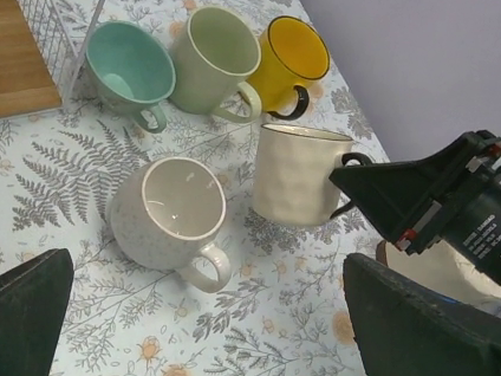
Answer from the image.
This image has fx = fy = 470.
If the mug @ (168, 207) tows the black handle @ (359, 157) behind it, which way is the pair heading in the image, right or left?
left
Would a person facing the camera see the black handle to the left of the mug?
yes
